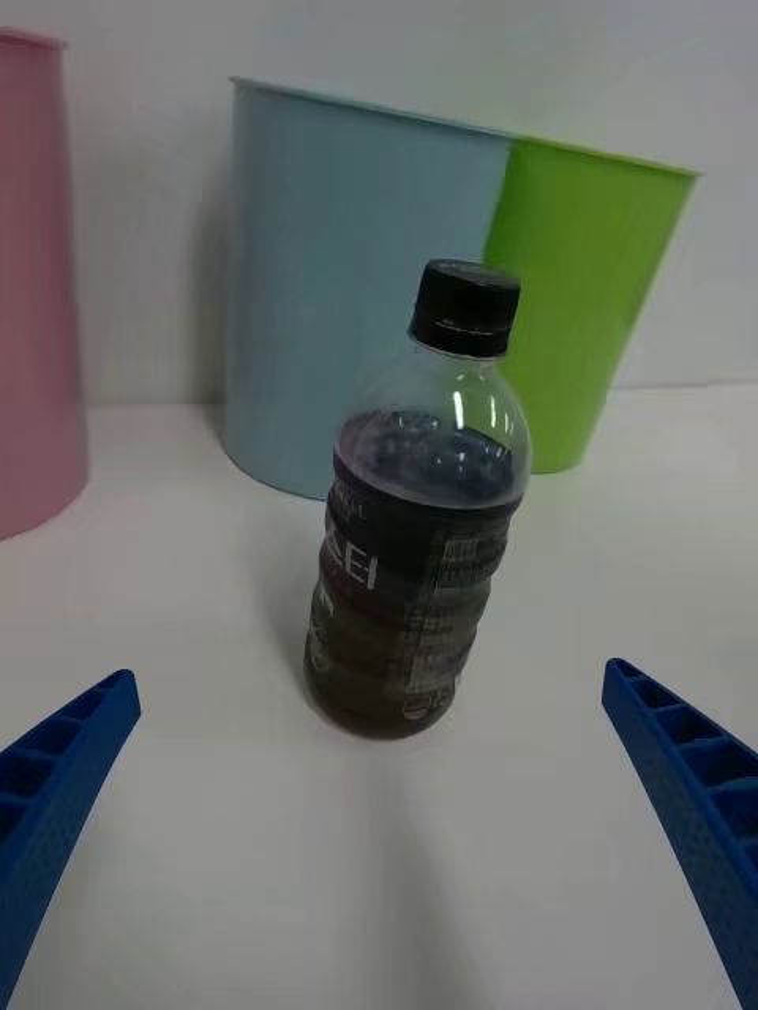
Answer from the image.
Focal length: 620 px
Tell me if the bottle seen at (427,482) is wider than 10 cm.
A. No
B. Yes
A
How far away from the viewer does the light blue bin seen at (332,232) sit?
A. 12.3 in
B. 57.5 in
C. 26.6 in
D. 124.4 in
A
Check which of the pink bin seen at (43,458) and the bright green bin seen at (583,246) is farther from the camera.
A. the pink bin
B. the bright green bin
B
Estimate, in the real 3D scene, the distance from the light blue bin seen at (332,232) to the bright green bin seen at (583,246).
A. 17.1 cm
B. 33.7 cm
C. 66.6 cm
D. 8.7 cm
A
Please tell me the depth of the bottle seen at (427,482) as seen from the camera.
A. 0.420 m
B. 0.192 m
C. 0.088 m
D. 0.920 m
B
